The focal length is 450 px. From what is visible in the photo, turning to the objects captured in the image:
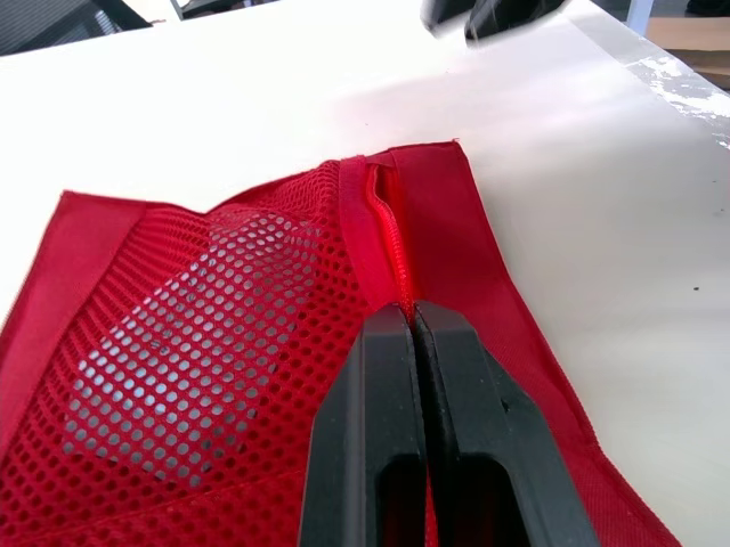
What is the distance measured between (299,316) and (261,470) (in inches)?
1.72

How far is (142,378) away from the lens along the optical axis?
0.129 m

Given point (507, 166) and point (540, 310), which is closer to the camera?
point (540, 310)

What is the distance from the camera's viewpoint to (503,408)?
0.205 feet

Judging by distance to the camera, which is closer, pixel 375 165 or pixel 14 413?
pixel 14 413

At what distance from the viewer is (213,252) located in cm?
15.7

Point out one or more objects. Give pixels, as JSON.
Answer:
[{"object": "zipper", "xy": [392, 245]}]

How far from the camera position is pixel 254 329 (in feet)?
0.435

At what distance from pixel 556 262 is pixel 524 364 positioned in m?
0.050

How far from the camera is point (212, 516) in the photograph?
0.100 metres

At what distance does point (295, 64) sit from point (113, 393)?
0.267m

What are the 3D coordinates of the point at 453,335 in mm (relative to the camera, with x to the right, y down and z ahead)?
(14, 10, 74)

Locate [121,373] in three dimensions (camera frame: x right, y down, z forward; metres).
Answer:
(-0.073, 0.029, 0.132)

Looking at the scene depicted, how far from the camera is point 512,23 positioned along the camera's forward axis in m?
0.131

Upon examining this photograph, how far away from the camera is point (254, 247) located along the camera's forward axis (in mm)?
154

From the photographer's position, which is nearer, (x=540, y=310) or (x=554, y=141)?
(x=540, y=310)

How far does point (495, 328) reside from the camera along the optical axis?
0.135 meters

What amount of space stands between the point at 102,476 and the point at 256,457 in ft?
0.137
